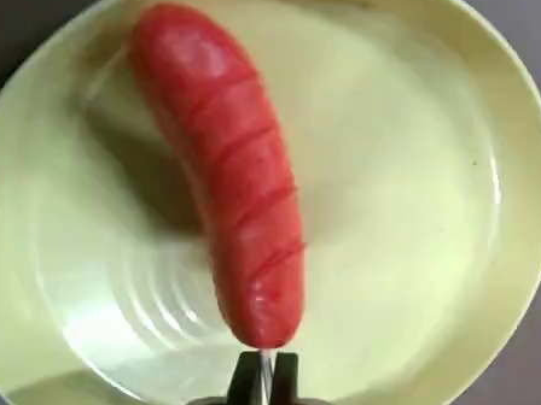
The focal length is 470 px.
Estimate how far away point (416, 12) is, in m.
0.127
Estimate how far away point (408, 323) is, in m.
0.189
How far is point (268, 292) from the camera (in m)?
0.123
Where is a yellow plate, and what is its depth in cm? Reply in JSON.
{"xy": [417, 210], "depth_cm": 16.6}
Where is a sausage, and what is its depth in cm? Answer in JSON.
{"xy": [236, 164], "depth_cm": 11.3}
